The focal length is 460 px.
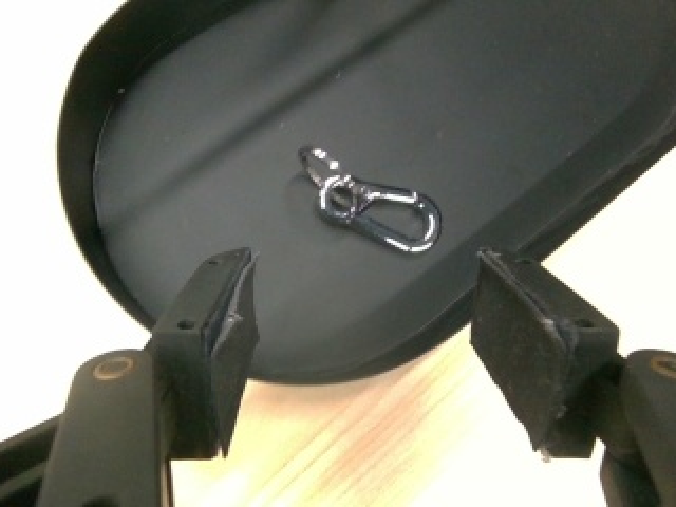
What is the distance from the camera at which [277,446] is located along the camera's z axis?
15.6 centimetres

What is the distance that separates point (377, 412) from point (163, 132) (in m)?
0.130

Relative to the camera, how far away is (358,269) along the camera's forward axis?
174mm

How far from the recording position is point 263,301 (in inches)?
6.48

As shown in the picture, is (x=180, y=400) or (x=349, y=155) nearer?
(x=180, y=400)

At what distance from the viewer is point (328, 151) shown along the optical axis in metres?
0.181

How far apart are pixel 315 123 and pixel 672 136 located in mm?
149

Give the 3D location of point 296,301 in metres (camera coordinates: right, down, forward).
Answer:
(-0.015, 0.017, 0.167)

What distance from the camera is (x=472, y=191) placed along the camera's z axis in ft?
0.620

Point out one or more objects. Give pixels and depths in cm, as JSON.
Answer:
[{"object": "small silver snap hook", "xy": [370, 201], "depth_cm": 17.9}, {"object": "pale wooden table", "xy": [423, 421], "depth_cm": 16.6}, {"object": "black oval tray", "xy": [191, 64], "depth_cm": 17.7}]

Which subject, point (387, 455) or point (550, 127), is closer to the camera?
point (387, 455)

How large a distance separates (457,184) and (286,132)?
7.2cm

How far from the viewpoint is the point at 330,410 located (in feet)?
0.529

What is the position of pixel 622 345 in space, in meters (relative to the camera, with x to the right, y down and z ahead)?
(0.114, 0.037, 0.187)

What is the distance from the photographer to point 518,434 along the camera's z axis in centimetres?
17.2

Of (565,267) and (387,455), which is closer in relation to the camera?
(387,455)

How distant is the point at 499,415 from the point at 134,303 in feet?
0.454

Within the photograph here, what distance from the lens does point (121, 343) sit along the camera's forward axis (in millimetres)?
153
